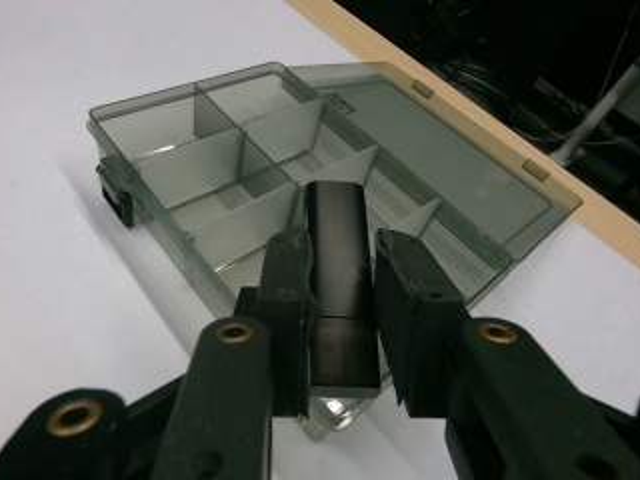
**What distance separates the surface at (489, 363) from the surface at (145, 269)? Report lengths in centimeters.**
Approx. 19.2 cm.

**Depth-wise, which is further back, the surface at (489, 363) or the surface at (239, 239)?**
The surface at (239, 239).

**i need the depth for the surface at (103, 69)
Report lengths in centimeters.**
Approx. 30.9 cm.

**In this picture, how far from the camera is the surface at (495, 115)? Report lengths in centimeters.**
Approx. 174.7 cm.

**In this picture, how far from the camera is the surface at (381, 283)? Report lengths in centimeters.**
Approx. 8.9 cm.

